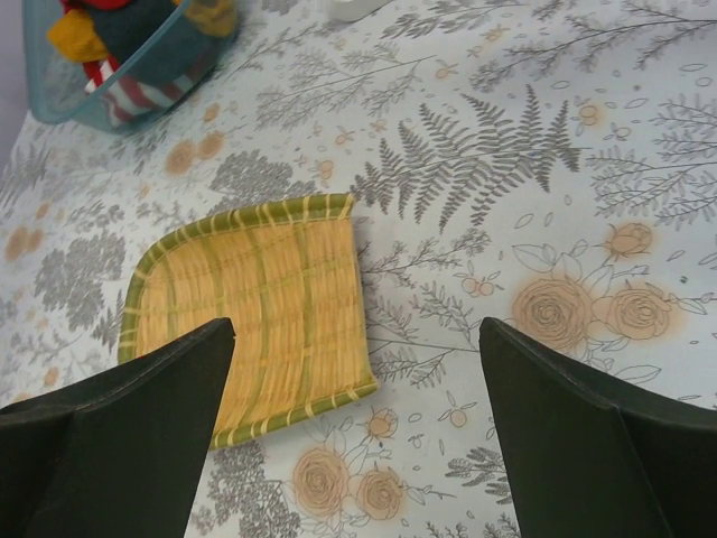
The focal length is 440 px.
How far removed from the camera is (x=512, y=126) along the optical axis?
27.9 cm

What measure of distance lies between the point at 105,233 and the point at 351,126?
290 millimetres

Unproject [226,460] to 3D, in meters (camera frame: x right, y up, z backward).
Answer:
(-0.093, -0.131, -0.308)

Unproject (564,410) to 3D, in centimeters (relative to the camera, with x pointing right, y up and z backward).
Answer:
(4.2, -2.8, -8.9)

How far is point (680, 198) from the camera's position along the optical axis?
8.86 inches

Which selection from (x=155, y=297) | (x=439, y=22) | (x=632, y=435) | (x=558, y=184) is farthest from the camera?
(x=155, y=297)

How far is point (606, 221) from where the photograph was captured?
0.238m

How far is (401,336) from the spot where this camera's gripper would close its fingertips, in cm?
13.0

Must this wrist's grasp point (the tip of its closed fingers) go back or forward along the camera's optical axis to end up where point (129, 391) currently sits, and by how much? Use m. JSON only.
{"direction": "back", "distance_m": 0.064}

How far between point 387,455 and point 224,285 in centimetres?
17.6

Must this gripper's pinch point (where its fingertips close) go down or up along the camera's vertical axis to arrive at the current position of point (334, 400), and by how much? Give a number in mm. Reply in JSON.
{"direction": "down", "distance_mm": 52}

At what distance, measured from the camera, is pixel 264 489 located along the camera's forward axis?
0.289 metres

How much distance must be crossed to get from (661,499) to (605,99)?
0.848ft

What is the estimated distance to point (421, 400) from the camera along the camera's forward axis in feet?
0.846

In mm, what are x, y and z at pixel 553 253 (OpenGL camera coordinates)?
(110, 11, -246)

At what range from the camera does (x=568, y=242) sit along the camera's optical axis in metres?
0.245

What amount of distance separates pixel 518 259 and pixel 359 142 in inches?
5.93

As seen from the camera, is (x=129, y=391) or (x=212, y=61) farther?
(x=212, y=61)

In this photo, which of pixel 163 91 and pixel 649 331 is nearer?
pixel 649 331

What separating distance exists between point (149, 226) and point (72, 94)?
7.73 inches

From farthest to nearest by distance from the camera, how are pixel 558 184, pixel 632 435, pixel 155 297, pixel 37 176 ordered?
pixel 37 176, pixel 155 297, pixel 558 184, pixel 632 435

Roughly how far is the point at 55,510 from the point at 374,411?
0.707 feet

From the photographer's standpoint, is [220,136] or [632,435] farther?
[220,136]

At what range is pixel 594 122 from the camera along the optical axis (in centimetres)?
25.6

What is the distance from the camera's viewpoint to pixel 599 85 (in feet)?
0.853

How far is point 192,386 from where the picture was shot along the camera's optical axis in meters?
0.114

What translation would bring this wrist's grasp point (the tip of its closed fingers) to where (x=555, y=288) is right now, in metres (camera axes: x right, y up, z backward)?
(0.109, 0.011, -0.092)
